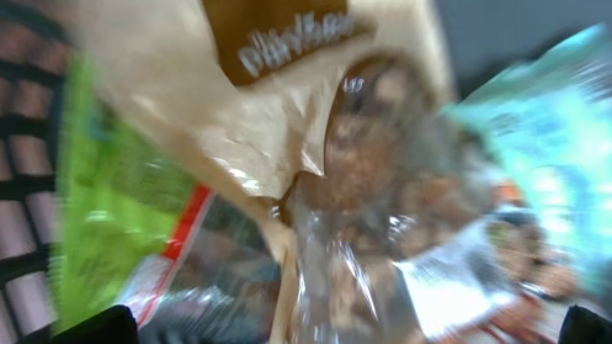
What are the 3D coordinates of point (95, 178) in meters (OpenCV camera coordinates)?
(-0.102, 0.003, 0.204)

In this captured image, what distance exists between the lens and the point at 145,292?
195 millimetres

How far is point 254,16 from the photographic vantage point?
173 millimetres

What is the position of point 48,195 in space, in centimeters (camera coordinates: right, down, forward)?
(-13.1, 1.2, 21.5)

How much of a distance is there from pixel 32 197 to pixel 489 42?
247 millimetres

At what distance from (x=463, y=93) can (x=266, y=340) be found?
169mm

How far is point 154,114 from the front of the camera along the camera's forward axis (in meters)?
0.172

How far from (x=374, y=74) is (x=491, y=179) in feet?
0.248

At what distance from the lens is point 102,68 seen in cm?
16.9

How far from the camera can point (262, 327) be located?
20.5cm

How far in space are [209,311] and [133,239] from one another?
5.0cm

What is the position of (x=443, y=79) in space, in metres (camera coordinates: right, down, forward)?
(0.074, -0.049, 0.209)

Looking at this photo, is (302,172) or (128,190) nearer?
(302,172)

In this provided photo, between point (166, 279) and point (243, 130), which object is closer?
point (243, 130)

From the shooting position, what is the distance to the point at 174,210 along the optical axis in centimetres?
20.1

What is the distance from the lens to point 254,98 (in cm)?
17.5

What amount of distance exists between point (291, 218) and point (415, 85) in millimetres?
89

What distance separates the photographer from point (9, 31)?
7.15 inches

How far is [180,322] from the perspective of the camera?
20.1cm

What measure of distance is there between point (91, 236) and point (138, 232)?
21mm
